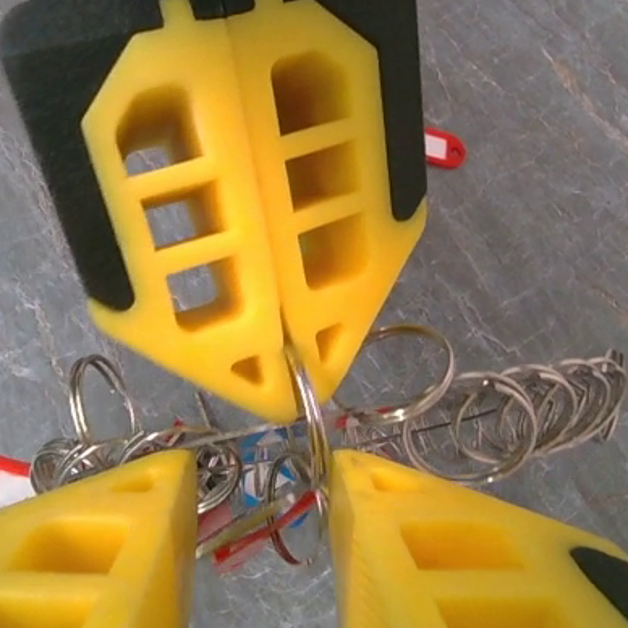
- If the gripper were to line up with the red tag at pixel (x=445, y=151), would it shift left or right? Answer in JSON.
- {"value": "right"}
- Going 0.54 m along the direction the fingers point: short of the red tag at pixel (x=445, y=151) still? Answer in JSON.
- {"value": false}
